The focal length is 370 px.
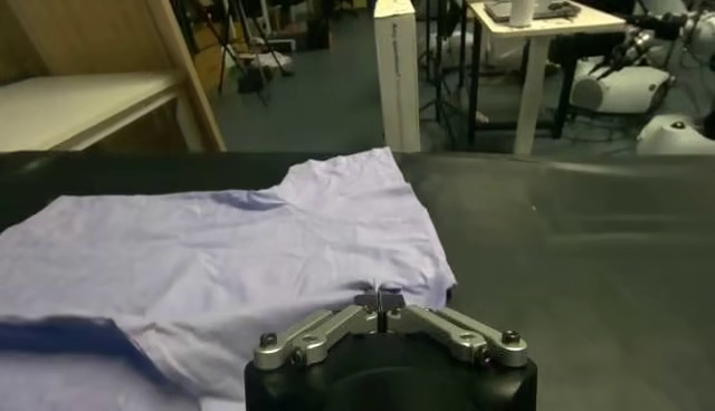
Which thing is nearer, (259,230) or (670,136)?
(259,230)

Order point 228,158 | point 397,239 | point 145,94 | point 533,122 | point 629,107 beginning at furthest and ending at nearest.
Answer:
1. point 629,107
2. point 533,122
3. point 145,94
4. point 228,158
5. point 397,239

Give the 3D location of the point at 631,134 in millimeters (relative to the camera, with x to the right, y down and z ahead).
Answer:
(1598, -454, 2139)

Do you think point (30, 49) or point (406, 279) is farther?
point (30, 49)

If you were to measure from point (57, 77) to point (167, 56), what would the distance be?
0.375m

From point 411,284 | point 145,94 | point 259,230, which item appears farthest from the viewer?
point 145,94

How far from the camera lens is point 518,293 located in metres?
0.316

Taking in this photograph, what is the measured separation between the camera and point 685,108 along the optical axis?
2327 millimetres

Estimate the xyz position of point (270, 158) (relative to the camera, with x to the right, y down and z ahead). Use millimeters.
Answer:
(-139, -84, 574)

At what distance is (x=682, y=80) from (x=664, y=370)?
338.3 centimetres

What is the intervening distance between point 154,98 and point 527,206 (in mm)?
1082

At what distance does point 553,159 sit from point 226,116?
308.9cm

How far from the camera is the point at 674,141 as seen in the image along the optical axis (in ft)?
5.027

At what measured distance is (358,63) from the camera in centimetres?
404.7

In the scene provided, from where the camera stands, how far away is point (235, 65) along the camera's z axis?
13.337 ft

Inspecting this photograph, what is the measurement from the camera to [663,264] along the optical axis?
1.062ft

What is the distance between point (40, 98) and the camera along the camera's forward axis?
3.593 feet

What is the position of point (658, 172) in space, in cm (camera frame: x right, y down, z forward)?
(35.3, -4.6, 43.0)

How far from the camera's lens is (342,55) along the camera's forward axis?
14.424ft

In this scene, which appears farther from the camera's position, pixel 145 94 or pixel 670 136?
pixel 670 136

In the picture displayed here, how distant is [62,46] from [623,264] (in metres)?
1.898

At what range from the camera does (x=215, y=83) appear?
3.734 m

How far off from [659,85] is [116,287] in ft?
9.508
